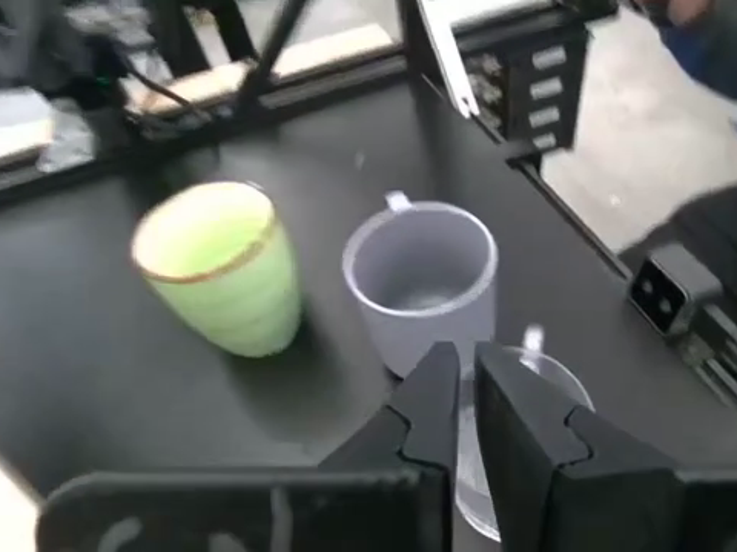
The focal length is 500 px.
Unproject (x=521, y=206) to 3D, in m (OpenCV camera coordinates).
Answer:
(0.136, -0.062, 0.431)

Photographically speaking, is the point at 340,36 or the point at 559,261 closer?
the point at 559,261

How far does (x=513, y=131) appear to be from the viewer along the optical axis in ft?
2.33

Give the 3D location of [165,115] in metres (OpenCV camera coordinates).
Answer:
(-0.239, -0.190, 0.616)

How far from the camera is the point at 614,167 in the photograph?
5.663 ft

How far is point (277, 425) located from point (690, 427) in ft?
0.85

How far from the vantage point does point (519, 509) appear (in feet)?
0.23

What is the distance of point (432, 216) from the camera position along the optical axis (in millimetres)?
310

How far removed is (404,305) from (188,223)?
0.16 m

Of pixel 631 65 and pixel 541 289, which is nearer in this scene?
pixel 541 289

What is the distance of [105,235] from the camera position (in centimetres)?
50.6

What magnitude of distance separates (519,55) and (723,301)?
475 mm

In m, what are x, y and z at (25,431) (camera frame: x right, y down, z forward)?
(-0.237, 0.108, 0.367)

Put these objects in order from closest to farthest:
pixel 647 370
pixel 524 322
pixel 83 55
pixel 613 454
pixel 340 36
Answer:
pixel 613 454, pixel 647 370, pixel 524 322, pixel 83 55, pixel 340 36

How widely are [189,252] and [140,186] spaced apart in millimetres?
270

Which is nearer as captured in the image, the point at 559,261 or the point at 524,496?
the point at 524,496

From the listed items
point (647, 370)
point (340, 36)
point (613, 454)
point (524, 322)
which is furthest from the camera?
point (340, 36)

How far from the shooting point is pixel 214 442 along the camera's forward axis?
1.096 feet

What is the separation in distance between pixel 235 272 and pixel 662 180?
1774 mm

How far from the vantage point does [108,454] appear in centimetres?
34.3

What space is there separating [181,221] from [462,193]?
0.24 meters

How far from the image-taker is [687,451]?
0.877 feet

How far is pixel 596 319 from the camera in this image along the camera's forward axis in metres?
0.34
